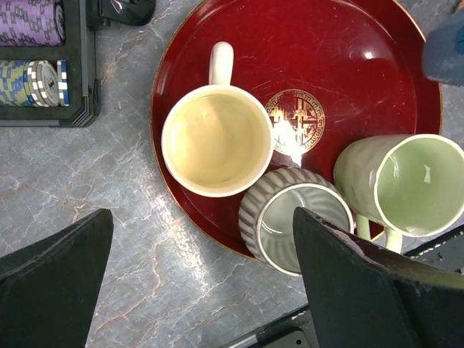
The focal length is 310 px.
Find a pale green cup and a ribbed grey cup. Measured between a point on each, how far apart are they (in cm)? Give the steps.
Pale green cup: pixel (404, 174), depth ≈ 32.4 cm
Ribbed grey cup: pixel (296, 181), depth ≈ 27.0 cm
Difference across the image ≈ 12.8 cm
Depth difference = 32.4 − 27.0 = 5.4 cm
Straight-line distance = √(difference across the image² + depth difference²) = √(12.8² + 5.4²) = 13.9 cm
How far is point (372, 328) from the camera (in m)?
0.079
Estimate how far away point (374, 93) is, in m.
0.340
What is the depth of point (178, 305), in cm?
35.7
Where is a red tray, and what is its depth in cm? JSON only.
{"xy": [329, 54], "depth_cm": 33.3}
